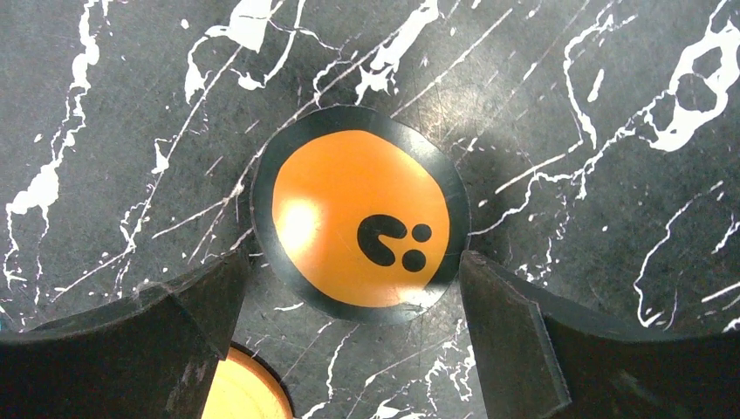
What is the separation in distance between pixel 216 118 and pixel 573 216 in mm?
141

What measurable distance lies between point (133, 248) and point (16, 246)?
5.0 cm

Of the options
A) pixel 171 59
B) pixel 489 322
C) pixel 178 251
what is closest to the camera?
pixel 489 322

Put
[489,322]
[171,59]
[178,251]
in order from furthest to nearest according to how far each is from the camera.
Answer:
1. [178,251]
2. [171,59]
3. [489,322]

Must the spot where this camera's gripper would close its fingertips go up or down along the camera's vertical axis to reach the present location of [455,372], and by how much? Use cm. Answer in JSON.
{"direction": "down", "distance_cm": 5.4}

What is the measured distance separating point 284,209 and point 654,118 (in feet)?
0.46

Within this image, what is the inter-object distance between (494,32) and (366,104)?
0.165 feet

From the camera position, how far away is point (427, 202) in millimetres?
146

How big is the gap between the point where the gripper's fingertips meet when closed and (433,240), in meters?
0.03

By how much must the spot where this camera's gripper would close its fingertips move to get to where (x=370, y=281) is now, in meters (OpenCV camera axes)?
(0.008, 0.010, 0.007)

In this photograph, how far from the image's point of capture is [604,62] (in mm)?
131

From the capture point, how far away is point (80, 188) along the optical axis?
148 mm

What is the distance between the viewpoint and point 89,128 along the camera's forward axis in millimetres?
142

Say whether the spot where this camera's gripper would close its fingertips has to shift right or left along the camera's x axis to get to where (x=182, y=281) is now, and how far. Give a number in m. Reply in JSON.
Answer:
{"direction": "left", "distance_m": 0.045}

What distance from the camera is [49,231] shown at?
0.15 meters

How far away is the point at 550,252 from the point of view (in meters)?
0.15

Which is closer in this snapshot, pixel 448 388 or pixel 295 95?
pixel 295 95

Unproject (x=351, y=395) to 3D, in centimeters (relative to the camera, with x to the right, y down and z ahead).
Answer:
(-0.9, 8.4, 17.4)

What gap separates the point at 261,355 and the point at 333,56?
129 mm

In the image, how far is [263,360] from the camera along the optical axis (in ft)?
0.56

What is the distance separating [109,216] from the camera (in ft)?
0.50

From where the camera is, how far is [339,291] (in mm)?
158

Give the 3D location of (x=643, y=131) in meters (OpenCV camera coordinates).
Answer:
(0.100, -0.030, 0.137)

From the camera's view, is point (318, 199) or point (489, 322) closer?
point (489, 322)

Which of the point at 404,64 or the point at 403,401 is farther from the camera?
the point at 403,401

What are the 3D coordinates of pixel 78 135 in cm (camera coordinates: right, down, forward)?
(-11.1, -3.0, 14.3)

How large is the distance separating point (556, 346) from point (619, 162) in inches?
3.89
